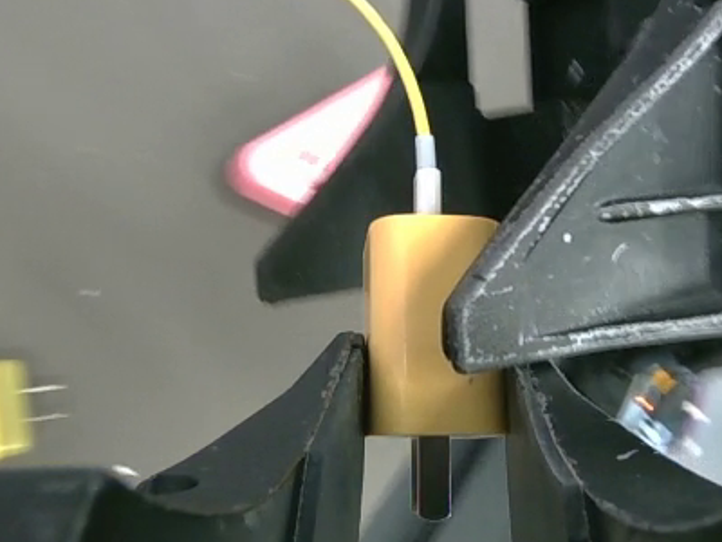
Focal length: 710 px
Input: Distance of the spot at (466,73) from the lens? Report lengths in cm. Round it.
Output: 22 cm.
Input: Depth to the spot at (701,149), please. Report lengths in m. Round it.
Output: The spot at (701,149) sits about 0.13 m away.
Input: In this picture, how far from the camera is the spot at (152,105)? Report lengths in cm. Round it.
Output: It's 42 cm away.
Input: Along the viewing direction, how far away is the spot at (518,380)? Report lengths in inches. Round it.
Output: 4 in, roughly.
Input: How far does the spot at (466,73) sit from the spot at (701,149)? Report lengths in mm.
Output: Best guess: 102 mm.
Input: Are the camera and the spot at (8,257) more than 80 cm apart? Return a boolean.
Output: False
